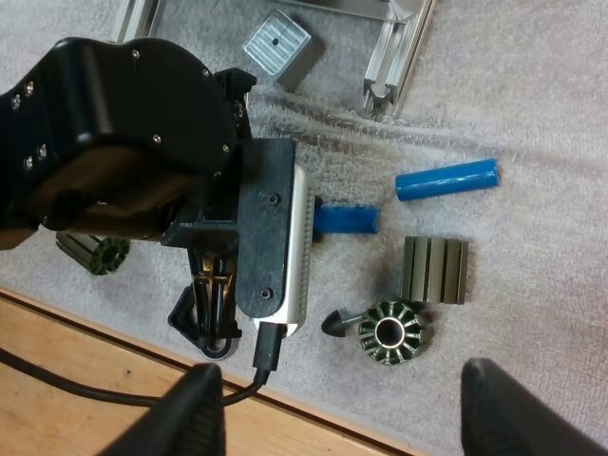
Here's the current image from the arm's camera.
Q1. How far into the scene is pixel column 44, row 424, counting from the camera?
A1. About 19.7 inches.

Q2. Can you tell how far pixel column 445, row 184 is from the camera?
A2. Around 14.7 inches.

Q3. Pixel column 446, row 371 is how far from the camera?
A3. I'd say 14.9 inches.

